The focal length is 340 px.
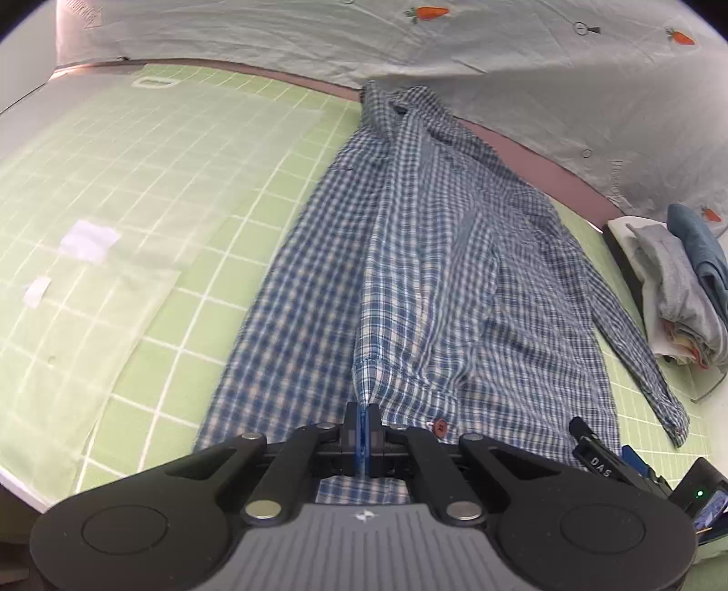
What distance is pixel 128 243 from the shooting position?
225mm

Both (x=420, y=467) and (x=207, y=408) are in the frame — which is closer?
(x=420, y=467)

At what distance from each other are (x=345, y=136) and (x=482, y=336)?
1.114ft

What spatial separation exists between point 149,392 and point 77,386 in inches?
2.14

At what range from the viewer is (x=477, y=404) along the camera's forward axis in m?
0.25

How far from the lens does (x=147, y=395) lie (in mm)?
178

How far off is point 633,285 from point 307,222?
26.25 inches

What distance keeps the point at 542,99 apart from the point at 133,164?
0.68 m

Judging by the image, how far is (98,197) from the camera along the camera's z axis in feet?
0.77

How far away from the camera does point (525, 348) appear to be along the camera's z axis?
30.2 centimetres

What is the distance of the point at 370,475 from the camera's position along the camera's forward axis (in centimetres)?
9.9

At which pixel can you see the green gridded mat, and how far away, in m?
[204, 295], 0.227 m

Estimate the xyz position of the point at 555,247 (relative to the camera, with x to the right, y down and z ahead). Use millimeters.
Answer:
(276, -122, 420)

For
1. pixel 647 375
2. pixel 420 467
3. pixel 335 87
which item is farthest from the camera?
pixel 335 87

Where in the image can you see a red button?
[439, 426]

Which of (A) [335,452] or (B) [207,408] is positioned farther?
(B) [207,408]

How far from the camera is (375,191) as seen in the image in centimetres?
32.8

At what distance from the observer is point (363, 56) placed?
462mm

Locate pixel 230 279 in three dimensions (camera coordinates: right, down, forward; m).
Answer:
(-0.100, -0.040, 0.242)
